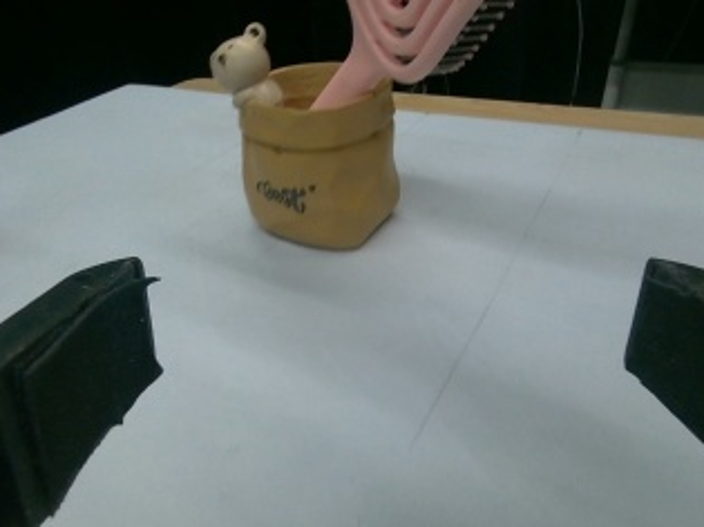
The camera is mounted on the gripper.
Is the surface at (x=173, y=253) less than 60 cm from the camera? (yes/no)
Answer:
yes
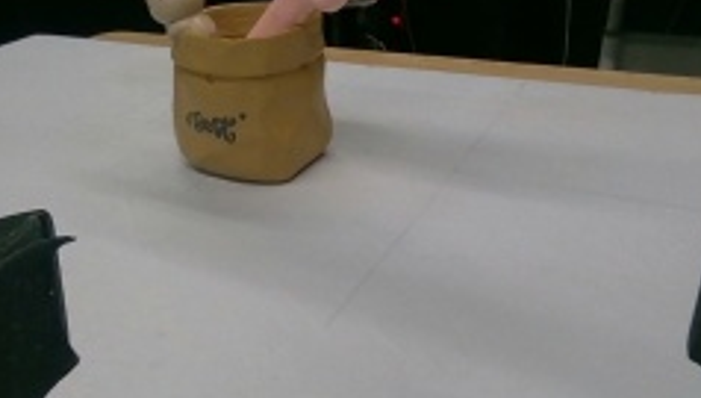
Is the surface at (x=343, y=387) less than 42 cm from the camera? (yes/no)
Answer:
yes
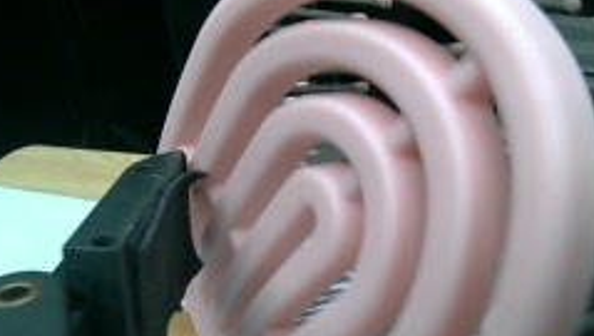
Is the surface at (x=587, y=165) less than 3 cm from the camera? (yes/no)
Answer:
no
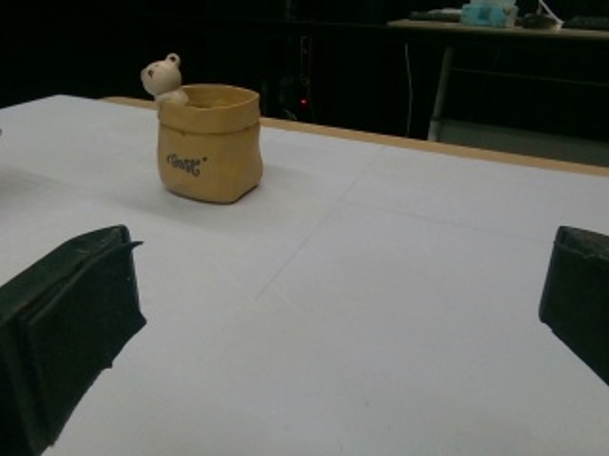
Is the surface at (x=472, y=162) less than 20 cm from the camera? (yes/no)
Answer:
no
